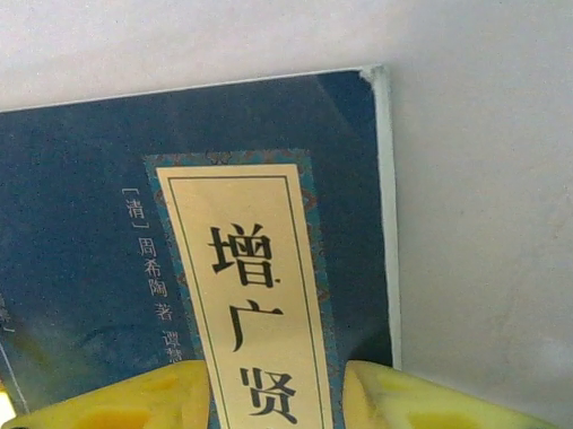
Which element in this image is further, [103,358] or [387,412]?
[103,358]

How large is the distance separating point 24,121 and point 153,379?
64 mm

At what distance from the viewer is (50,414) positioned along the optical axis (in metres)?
0.067

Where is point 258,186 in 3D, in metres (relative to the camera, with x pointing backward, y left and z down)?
(-0.080, 0.005, -0.005)

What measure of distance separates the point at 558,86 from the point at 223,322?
76 millimetres

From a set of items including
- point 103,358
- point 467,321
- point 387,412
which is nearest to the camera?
point 387,412

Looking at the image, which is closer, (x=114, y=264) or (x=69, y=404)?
(x=69, y=404)

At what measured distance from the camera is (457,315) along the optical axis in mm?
89

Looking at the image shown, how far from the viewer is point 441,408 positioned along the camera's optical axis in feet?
0.235

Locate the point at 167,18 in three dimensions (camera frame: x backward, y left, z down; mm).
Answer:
(-90, 24, -40)

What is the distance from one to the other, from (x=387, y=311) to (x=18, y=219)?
9.3 centimetres

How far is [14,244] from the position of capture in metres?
0.115

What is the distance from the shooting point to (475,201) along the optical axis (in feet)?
0.265

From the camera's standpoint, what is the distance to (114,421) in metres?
0.071

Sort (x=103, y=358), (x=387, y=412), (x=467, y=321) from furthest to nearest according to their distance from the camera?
(x=103, y=358) > (x=467, y=321) > (x=387, y=412)

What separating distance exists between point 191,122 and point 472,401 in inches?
2.67

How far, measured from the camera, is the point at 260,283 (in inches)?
3.48

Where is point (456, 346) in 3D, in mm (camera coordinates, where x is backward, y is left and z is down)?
(-92, -35, 27)

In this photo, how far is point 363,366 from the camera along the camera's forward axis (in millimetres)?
87

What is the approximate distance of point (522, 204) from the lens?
0.256 feet

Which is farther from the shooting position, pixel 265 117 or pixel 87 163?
pixel 87 163

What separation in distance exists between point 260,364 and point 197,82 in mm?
62

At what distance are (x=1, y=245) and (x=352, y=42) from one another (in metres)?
0.104
